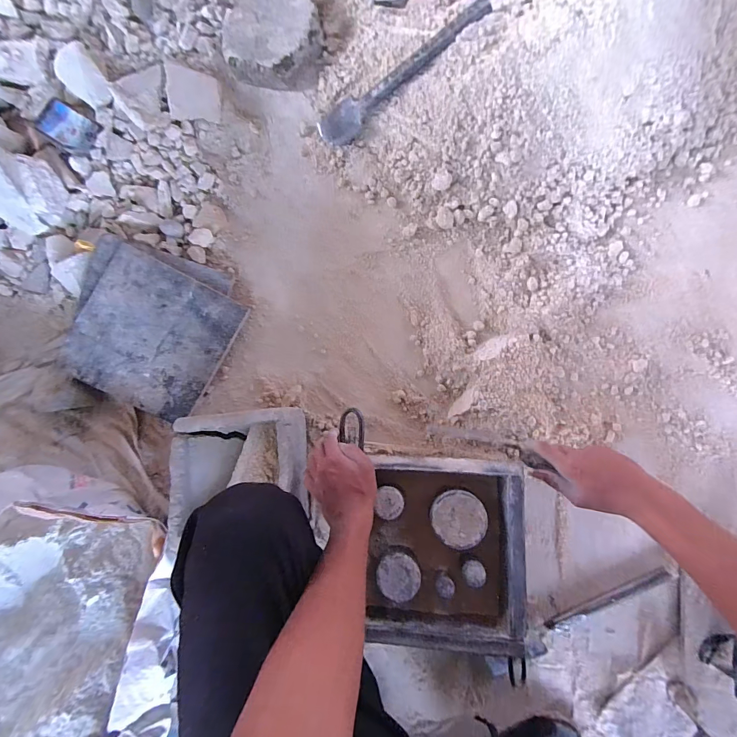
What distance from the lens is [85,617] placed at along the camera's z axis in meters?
0.599

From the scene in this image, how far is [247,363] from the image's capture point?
0.682 meters

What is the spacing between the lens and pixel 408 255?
2.204ft

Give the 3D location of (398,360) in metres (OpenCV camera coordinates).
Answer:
(0.052, -0.014, 0.654)

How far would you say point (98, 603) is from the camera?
60.5cm

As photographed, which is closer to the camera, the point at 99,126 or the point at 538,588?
the point at 538,588

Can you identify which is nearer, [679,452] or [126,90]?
[679,452]

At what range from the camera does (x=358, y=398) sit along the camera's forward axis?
25.78 inches

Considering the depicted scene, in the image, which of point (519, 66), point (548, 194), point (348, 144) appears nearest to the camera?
point (519, 66)

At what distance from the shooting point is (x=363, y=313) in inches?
26.64

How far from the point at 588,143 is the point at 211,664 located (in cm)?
84.6

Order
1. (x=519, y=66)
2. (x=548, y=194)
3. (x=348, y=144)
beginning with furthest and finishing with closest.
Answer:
(x=348, y=144) > (x=548, y=194) > (x=519, y=66)

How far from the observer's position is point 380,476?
21.70 inches

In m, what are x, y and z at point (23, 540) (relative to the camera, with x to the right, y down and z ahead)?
(-0.603, 0.301, 0.648)

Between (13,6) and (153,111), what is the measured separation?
32.9cm

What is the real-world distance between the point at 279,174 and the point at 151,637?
0.821 metres

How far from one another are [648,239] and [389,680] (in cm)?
84.2

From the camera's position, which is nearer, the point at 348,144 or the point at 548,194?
the point at 548,194

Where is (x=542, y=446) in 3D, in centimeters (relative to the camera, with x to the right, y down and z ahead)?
(23.5, 10.6, 49.9)

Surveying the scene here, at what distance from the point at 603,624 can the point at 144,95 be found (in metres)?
1.184

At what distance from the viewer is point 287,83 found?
71.9 cm

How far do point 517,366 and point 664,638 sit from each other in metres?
0.454

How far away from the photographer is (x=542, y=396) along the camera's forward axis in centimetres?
60.2
